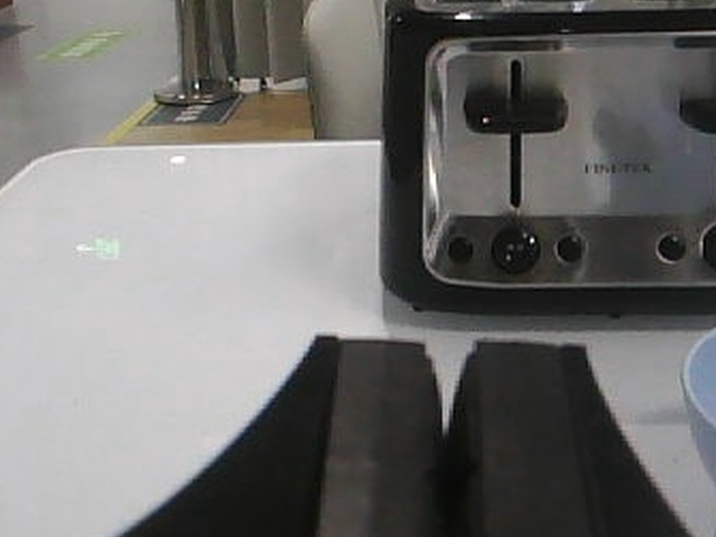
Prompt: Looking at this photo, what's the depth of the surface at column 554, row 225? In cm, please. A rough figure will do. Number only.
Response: 57

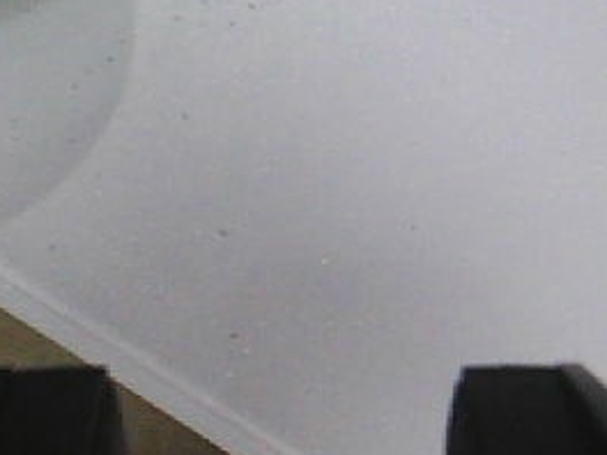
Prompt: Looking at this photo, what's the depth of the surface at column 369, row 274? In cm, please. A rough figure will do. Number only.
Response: 32

